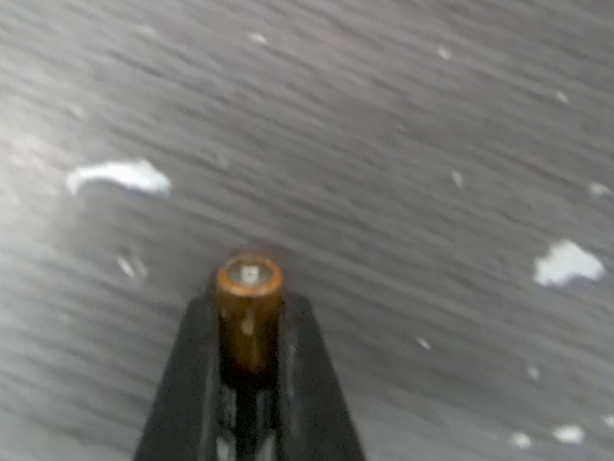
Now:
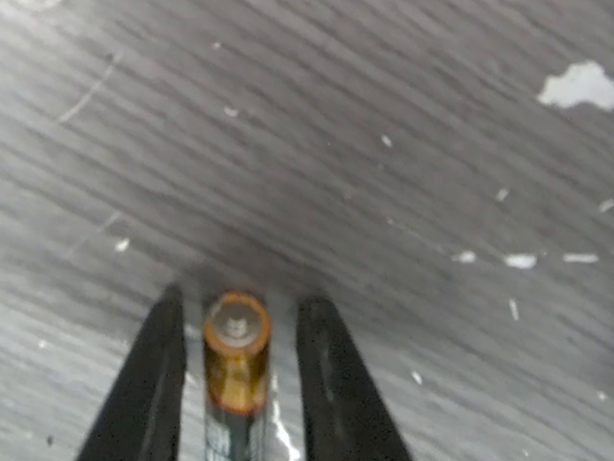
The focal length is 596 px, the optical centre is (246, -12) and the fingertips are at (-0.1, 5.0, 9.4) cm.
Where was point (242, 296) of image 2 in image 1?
out of view
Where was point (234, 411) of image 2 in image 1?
out of view
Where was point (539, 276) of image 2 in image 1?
[590, 446]
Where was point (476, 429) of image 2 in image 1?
out of view
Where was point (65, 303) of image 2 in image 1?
out of view
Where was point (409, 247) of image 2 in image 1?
[469, 441]
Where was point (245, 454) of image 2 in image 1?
out of view
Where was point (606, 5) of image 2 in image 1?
[562, 194]
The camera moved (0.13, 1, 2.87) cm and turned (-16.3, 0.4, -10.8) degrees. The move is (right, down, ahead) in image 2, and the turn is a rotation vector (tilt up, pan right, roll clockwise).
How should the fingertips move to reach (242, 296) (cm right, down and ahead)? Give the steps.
In image 1: out of view, so can't triangulate
Estimated depth ≈ 9.3 cm
Right of the camera ≈ -0.1 cm
Down from the camera ≈ 4.5 cm
Offset = (right, down, depth) − fingertips = (-0.1, 4.5, 9.3) − (-0.1, 5.0, 9.4) = (0.0, -0.5, -0.1) cm
Between the fingers? yes
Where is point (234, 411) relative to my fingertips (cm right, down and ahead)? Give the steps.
In image 1: out of view, so can't triangulate
Estimated depth ≈ 9.1 cm
Right of the camera ≈ -0.2 cm
Down from the camera ≈ 6.1 cm
Offset = (right, down, depth) − fingertips = (-0.2, 6.1, 9.1) − (-0.1, 5.0, 9.4) = (-0.1, 1.1, -0.3) cm
Between the fingers? yes
